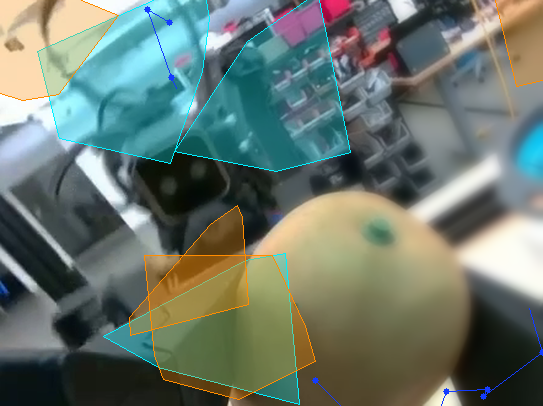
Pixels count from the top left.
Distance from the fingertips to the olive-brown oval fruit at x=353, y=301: 3.6 cm.
